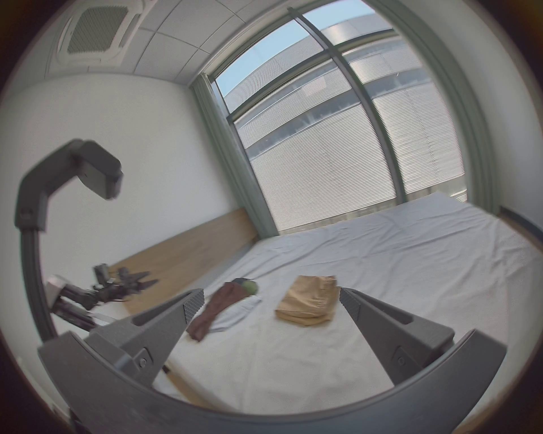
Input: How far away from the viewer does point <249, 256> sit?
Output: 138 centimeters
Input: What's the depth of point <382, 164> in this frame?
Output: 112 centimeters
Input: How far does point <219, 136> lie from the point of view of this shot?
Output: 159 centimeters
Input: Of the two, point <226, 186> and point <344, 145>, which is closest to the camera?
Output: point <344, 145>
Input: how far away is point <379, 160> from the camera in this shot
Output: 113 centimeters
